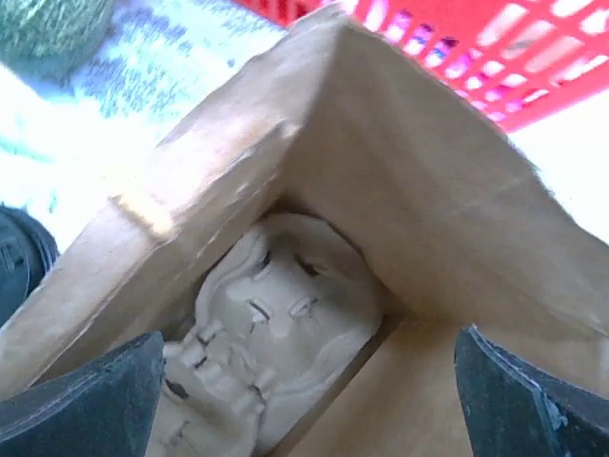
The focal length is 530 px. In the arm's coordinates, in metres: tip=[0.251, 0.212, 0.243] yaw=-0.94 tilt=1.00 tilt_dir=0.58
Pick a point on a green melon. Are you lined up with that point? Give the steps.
Green melon: pixel (36, 8)
Going straight down, the gripper lands at: (290, 343)
Gap right in the picture ≈ -0.143 m
Gap up in the picture ≈ 0.184 m
Picture right, in the arm's axes = (cos(yaw), sin(yaw)) = (cos(-0.94), sin(-0.94)) = (0.590, -0.808)
Picture up, in the arm's axes = (-sin(yaw), cos(yaw)) = (0.808, 0.590)
Move = gap right · picture right + gap up · picture up = -0.143 · (0.590, -0.808) + 0.184 · (0.808, 0.590) = (0.064, 0.224) m
Target = tip + move = (0.251, 0.212) + (0.064, 0.224) = (0.315, 0.436) m
Distance to move = √(0.064² + 0.224²) = 0.233 m
Lined up (within 0.02 m)? 0.233 ≥ 0.02, so no
